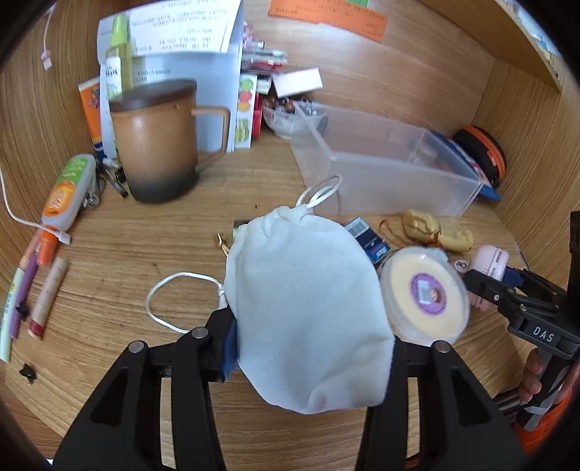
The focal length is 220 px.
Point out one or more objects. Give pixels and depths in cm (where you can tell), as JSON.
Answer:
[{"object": "white drawstring pouch", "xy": [308, 308], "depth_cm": 8.2}, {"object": "brown lidded mug", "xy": [159, 141], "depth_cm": 15.5}, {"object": "tube", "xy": [69, 191]}]

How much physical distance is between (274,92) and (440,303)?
34.2cm

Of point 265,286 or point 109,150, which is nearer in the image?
point 265,286

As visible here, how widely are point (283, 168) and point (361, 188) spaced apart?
0.11m

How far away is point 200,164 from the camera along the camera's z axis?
21.4 centimetres

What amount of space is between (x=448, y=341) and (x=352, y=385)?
2.74 inches

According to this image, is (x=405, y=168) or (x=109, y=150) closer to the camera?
(x=405, y=168)

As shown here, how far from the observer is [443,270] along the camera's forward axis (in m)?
0.12

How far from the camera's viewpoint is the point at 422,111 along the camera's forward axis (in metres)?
0.38

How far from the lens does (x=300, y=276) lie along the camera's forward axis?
0.288ft

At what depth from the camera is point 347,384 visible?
61 mm

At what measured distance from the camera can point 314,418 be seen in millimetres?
104

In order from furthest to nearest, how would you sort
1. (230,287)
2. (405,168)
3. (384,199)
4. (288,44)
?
(288,44)
(384,199)
(405,168)
(230,287)

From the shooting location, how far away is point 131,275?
5.76 inches

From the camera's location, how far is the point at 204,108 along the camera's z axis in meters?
0.17

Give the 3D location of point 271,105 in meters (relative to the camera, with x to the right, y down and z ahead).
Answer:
(-0.027, -0.193, 0.292)

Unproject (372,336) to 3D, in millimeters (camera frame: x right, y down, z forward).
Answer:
(30, 37, 70)

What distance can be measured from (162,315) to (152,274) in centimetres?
3.8
